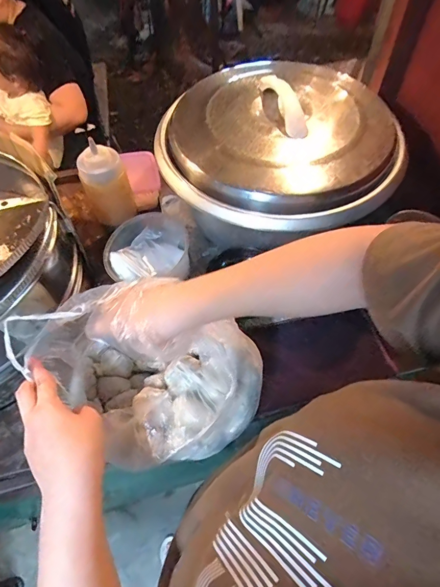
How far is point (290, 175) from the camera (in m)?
0.532
